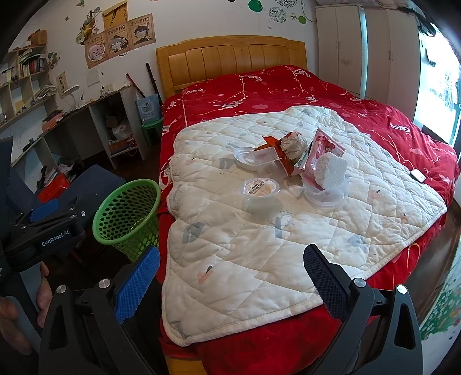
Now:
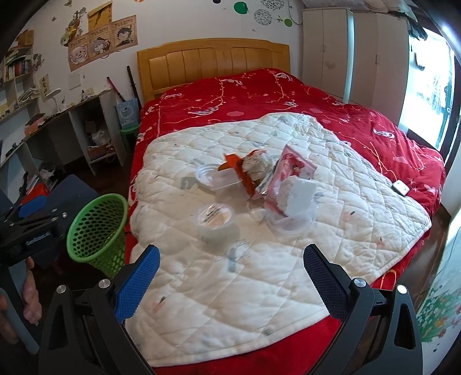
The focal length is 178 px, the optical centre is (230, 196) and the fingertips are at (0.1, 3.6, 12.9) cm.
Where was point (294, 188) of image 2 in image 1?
[330, 163]
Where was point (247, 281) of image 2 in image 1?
[295, 245]
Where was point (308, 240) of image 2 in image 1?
[343, 212]
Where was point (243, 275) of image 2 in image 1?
[290, 240]
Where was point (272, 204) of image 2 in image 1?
[310, 179]
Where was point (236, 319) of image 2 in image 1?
[289, 279]
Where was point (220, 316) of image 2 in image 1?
[273, 277]
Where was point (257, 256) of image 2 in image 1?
[301, 224]
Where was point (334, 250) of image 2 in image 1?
[366, 222]
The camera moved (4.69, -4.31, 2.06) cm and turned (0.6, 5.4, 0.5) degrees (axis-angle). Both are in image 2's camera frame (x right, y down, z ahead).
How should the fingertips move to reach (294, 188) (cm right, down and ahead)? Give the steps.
Same point in image 1: (330, 163)
Lens distortion: too large to triangulate
Estimated depth ~ 25.8 cm
Right of the camera ~ 9.7 cm
Down from the camera ~ -1.2 cm
Offset = (right, down, depth) - fingertips = (9.7, -1.2, 25.8) - (0.1, 3.6, 12.9) = (9.6, -4.8, 12.9) cm
If I closed now, would that point be between the fingertips? no
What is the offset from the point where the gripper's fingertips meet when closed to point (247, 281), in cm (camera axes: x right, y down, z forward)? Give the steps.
Same point in image 1: (295, 245)
Lens distortion: too large to triangulate
Estimated depth ~ 21.8 cm
Right of the camera ~ 2.4 cm
Down from the camera ~ 11.4 cm
Offset = (right, down, depth) - fingertips = (2.4, 11.4, 21.8) - (0.1, 3.6, 12.9) = (2.3, 7.8, 8.9) cm
If I closed now, would that point be between the fingertips? no
